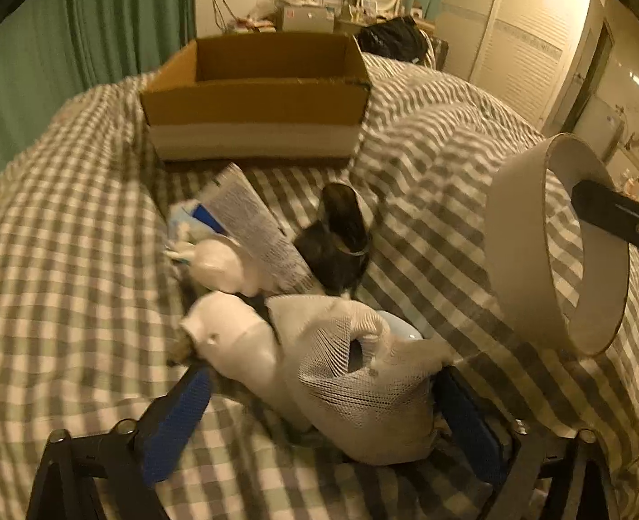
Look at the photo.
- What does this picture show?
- It shows a gripper reaching towards a small heap of mostly pale items on a checked cloth, with an open cardboard box behind them.
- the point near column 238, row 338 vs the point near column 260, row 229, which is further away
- The point near column 260, row 229.
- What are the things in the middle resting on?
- They are resting on a rumpled checked cloth that looks like bedding.
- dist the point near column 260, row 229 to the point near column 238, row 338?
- 6.7 cm.
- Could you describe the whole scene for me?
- A pile of mixed items, including pale rounded objects, a knitted light-coloured fabric item and something dark and shiny, lies on a checked cloth between two gripper fingers. An open cardboard box sits behind the pile, and a pale ring-shaped object held by a dark arm is at the right. A green curtain and white louvred doors are visible in the background.
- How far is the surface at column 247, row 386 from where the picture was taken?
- 14.6 cm.
